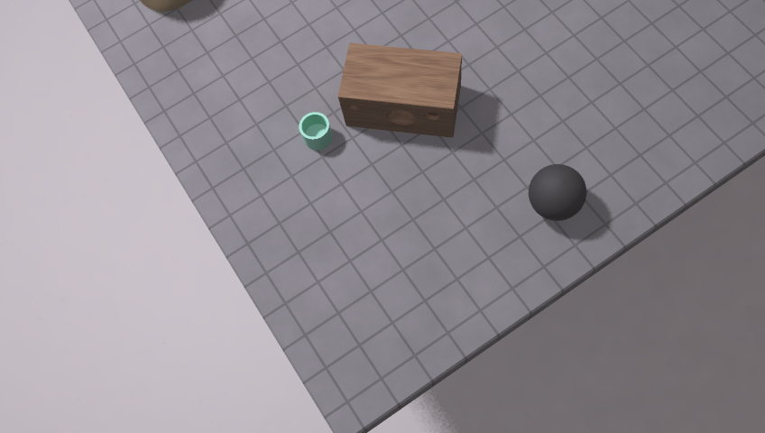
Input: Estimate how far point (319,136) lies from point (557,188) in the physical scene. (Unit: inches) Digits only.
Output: 9.4
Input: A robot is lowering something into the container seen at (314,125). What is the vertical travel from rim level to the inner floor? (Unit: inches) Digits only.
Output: 0.8
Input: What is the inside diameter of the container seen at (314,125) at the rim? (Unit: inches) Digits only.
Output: 1.0
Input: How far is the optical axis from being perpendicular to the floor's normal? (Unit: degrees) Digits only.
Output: 68
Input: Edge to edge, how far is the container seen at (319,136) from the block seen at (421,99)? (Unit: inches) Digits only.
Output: 0.6
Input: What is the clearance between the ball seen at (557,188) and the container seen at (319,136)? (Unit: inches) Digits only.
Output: 8.1
